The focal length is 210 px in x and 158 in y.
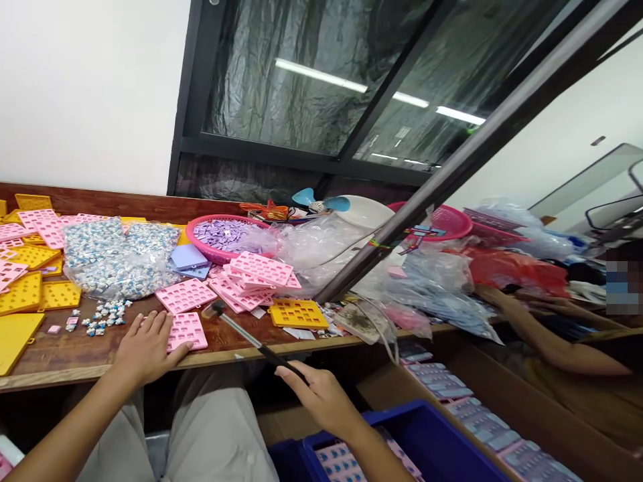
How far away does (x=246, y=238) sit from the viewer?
2.285 ft

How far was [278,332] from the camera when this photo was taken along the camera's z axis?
53.4cm

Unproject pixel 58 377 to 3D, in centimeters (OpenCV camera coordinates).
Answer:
(-37.9, 29.8, 18.7)

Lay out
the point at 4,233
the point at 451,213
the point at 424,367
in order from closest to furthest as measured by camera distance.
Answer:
the point at 4,233 < the point at 424,367 < the point at 451,213

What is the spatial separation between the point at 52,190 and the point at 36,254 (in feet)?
1.074

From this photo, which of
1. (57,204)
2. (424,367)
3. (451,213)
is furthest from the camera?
(451,213)

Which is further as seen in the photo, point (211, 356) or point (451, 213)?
point (451, 213)

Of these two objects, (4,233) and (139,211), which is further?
(139,211)

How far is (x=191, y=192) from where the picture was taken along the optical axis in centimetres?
92.6

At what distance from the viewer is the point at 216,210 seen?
2.735ft

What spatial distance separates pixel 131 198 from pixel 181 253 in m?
0.385

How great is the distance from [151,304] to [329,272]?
1.521ft

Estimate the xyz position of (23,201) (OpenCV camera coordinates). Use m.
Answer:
(-0.923, -0.187, 0.345)

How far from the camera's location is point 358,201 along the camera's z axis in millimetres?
1278

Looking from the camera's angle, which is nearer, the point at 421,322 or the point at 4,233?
the point at 4,233

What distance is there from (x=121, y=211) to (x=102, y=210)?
7.3 cm

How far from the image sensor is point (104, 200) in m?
0.525

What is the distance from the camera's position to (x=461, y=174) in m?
0.541

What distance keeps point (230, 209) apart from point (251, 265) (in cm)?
49.0

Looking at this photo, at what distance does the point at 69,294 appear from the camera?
293 millimetres

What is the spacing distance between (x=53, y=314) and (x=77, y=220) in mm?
461

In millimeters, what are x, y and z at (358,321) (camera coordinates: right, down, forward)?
(84, 279, 686)

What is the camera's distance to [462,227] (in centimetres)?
154.1
